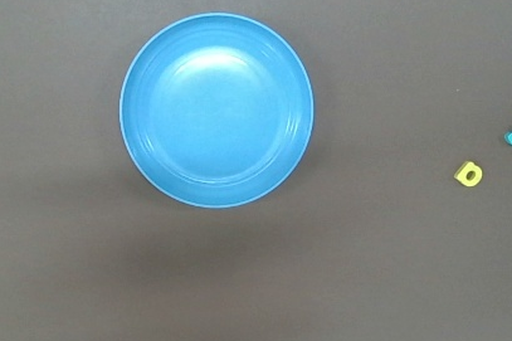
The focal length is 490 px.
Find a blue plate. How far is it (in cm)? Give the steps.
Position in the image: (217, 112)
Edge pixels: (217, 13), (217, 208)
Span in pixels = 208 - 13 = 195 px
Actual span ≈ 19.7 cm
Depth = focal length × actual span / span in pixels = 490 × 19.7 / 195 = 49.5 cm
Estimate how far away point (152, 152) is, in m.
0.517
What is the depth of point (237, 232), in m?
0.553
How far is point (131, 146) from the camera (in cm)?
50.1
